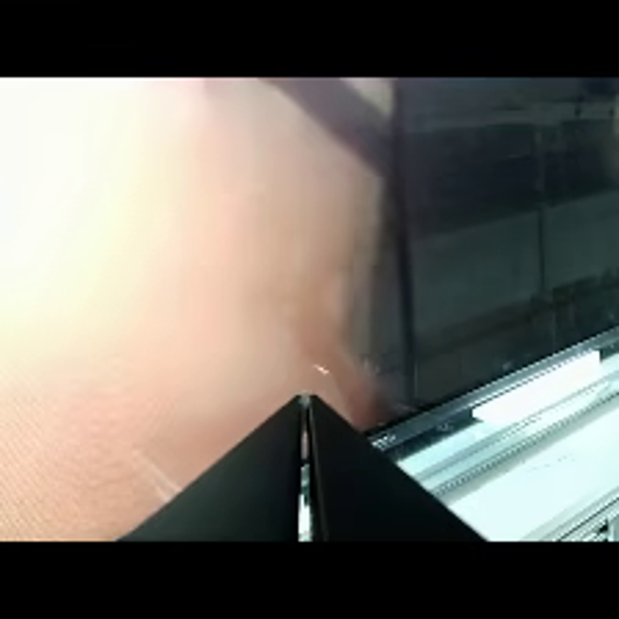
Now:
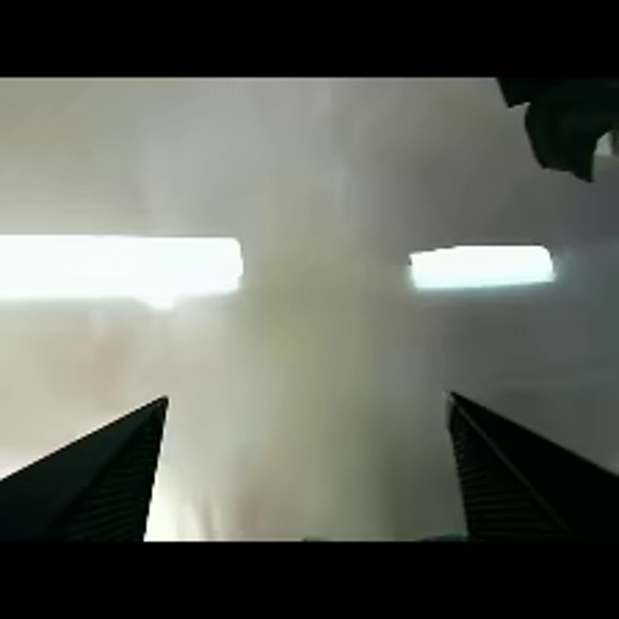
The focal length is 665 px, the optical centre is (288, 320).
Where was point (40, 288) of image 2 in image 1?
out of view
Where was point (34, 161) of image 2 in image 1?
out of view
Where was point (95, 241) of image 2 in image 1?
out of view
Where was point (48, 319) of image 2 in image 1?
out of view
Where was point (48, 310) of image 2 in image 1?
out of view
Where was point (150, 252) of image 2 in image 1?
out of view
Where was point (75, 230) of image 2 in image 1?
out of view
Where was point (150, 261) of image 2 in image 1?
out of view
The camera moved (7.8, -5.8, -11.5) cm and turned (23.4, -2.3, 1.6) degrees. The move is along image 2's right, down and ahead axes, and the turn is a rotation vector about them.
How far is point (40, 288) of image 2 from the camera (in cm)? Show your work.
In image 1: out of view, so can't triangulate
Depth by eye ≈ 43.7 cm
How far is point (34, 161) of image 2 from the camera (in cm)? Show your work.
In image 1: out of view, so can't triangulate
Depth by eye ≈ 45.5 cm
